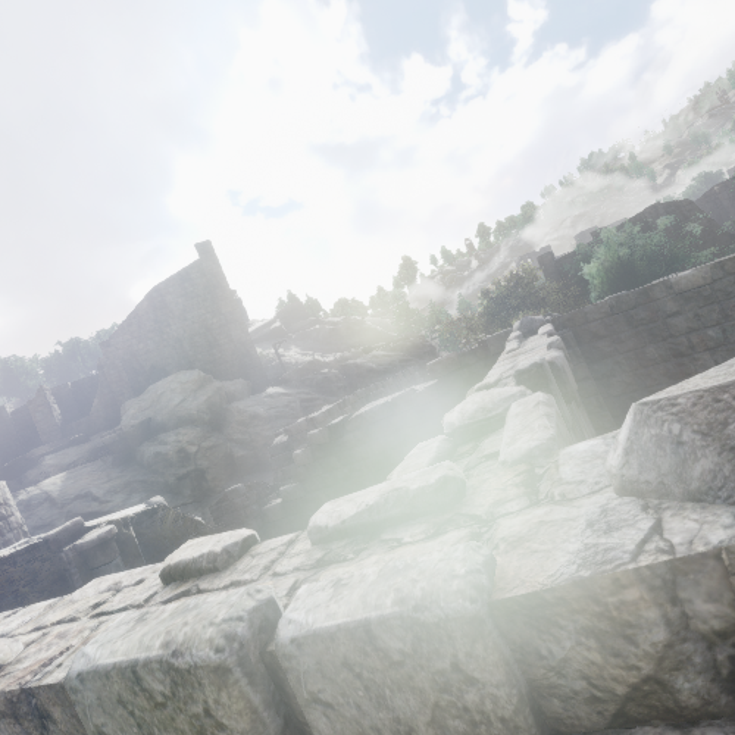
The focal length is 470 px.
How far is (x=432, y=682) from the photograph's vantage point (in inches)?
37.7

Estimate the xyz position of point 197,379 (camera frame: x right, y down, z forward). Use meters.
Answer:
(-11.41, 0.87, 32.69)

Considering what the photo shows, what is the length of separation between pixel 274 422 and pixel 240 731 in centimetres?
3077

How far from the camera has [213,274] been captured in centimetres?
3875

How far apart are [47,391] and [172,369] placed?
28.0ft

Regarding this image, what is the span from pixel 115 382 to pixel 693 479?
4055 centimetres

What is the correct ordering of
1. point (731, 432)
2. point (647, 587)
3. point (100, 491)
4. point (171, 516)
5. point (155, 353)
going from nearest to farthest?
1. point (647, 587)
2. point (731, 432)
3. point (171, 516)
4. point (100, 491)
5. point (155, 353)

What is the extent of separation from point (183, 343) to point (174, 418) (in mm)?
8797

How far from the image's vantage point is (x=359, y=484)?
1228 centimetres

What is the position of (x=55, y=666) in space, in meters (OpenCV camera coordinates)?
(-1.05, 1.01, 1.67)

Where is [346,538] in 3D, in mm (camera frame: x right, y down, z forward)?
(-71, 597, 1650)

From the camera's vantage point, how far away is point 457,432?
2274 mm

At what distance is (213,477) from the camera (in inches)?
1134

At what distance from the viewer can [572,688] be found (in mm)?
893

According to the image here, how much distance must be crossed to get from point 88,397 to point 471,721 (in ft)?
152

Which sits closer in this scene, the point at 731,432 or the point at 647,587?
the point at 647,587

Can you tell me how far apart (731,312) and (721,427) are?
9957 mm

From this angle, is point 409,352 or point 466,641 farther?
point 409,352

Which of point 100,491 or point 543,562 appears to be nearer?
point 543,562

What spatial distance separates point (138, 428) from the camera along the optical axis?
98.5 ft

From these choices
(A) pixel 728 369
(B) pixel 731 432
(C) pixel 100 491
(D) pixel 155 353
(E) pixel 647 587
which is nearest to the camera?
(E) pixel 647 587

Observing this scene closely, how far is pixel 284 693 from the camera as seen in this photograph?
1160mm

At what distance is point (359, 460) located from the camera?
12147mm
